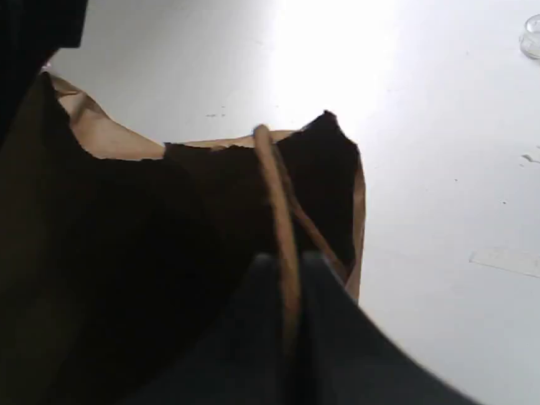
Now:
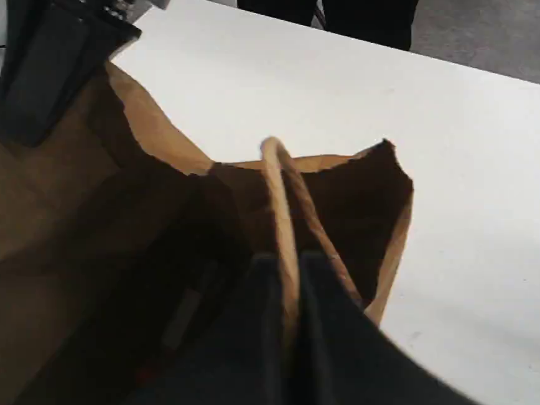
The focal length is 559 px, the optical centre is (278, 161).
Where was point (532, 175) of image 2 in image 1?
[454, 80]
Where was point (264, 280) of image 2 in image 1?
on the gripper
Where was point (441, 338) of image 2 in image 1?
[385, 249]
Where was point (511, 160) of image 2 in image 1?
[433, 68]
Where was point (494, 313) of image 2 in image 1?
[432, 217]
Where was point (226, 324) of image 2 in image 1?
on the gripper
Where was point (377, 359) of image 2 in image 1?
on the gripper
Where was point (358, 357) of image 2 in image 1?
on the gripper
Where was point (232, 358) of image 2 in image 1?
on the gripper
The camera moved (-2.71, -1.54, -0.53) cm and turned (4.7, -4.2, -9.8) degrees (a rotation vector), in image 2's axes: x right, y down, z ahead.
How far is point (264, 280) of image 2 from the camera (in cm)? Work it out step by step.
Match in image 1: it moves with the camera, so can't triangulate
Estimated depth ≈ 10.2 cm
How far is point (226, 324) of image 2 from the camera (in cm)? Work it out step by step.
Match in image 1: it moves with the camera, so can't triangulate
Estimated depth ≈ 8.7 cm
